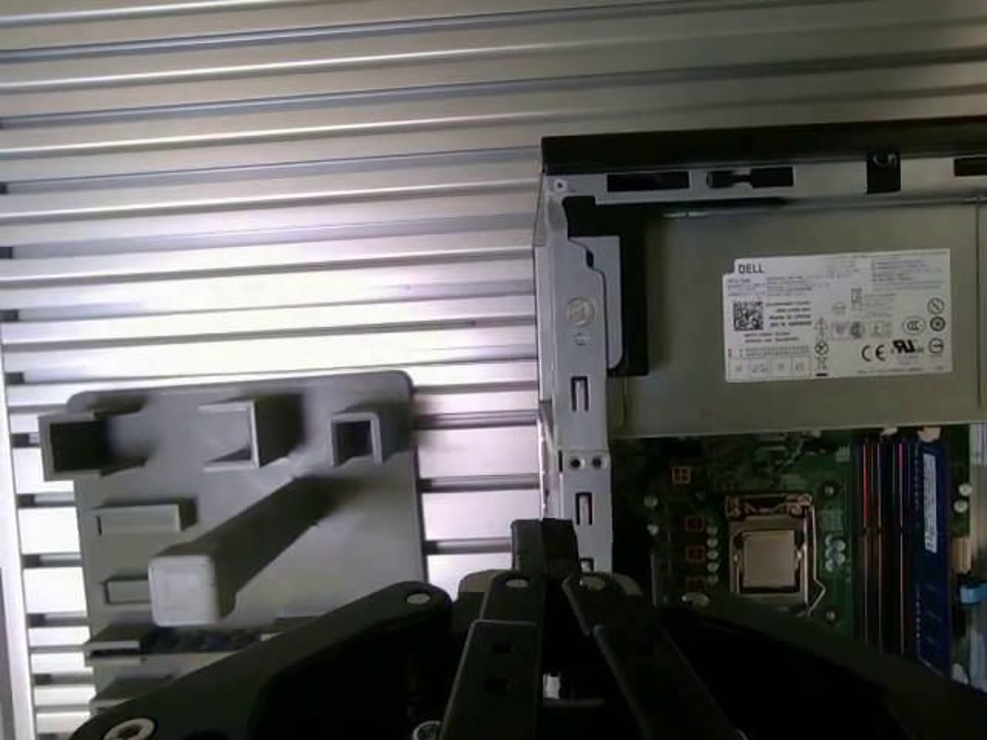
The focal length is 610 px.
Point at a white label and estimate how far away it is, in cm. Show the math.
Location: (818, 316)
Opposite edges: (723, 321), (951, 311)
Apparent span = √((951 − 723)² + (321 − 311)²) = 228 px
Physical span ≈ 7.8 cm
Distance from the camera = focal length × physical span / apparent span = 610 × 7.8 / 228 = 20.9 cm
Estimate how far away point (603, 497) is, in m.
0.200
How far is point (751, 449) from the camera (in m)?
0.354
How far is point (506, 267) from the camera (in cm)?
36.5
